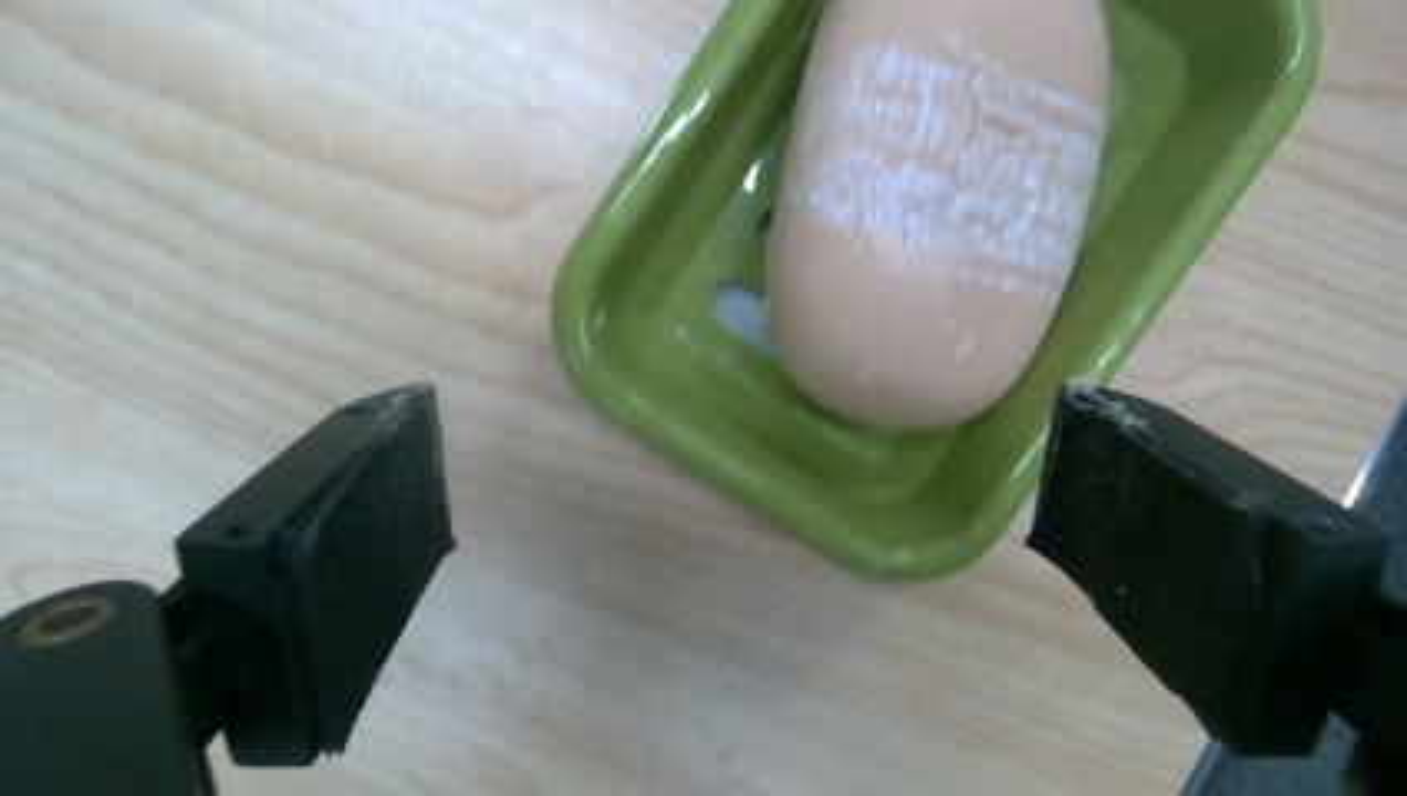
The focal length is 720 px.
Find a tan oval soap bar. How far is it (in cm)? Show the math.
Location: (940, 164)
Endpoints: (784, 176), (1081, 230)
Span in the image = √((1081 - 784)² + (230 - 176)²) = 302 px
True span ≈ 5.1 cm
Depth = focal length · true span / span in the image = 720 · 5.1 / 302 = 12.2 cm
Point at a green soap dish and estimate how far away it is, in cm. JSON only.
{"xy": [900, 502], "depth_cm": 13.9}
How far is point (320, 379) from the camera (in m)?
0.153
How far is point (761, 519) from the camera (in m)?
0.165
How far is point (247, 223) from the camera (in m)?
0.149
